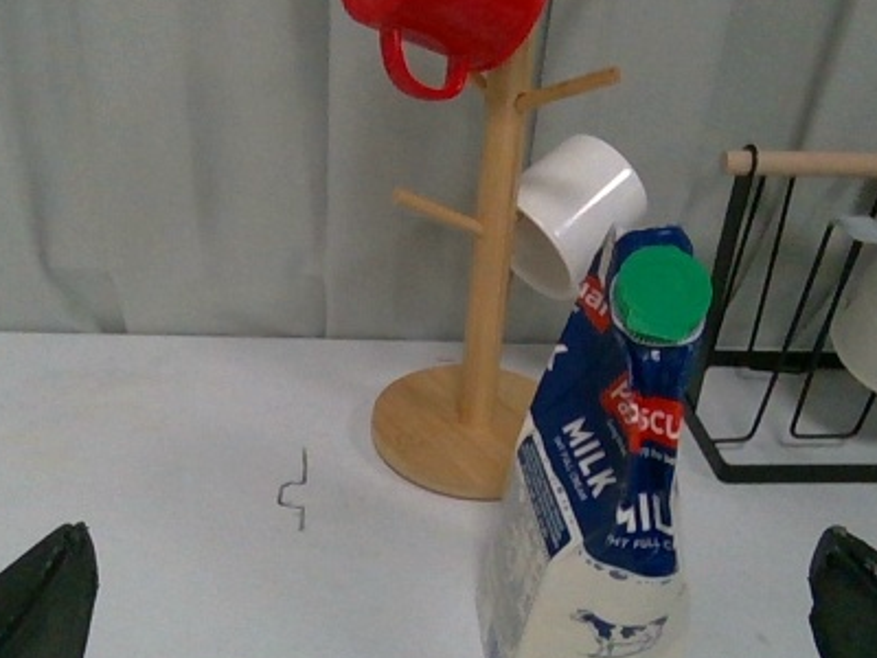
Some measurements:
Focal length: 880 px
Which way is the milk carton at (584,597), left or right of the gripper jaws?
right
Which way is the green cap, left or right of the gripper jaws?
right
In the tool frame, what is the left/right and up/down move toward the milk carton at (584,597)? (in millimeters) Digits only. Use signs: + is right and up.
[74, -167]
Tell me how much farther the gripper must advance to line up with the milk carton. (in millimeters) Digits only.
152
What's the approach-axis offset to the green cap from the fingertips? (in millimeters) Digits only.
172
